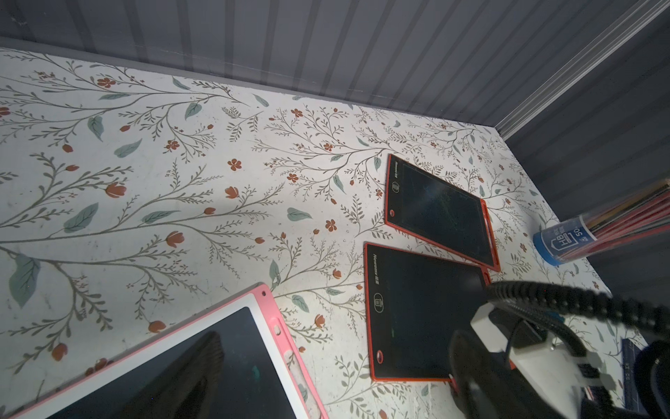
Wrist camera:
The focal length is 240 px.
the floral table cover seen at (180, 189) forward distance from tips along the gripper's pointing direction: 18 cm
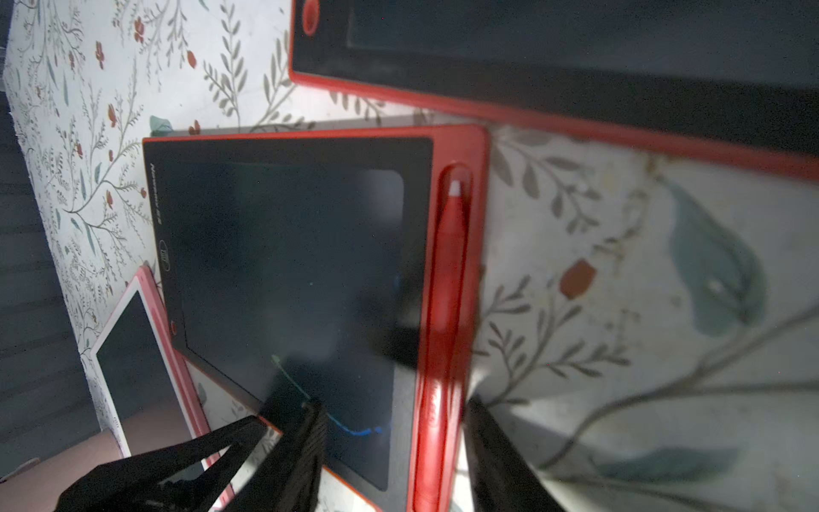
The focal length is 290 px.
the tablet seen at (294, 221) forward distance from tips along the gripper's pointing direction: 5 cm
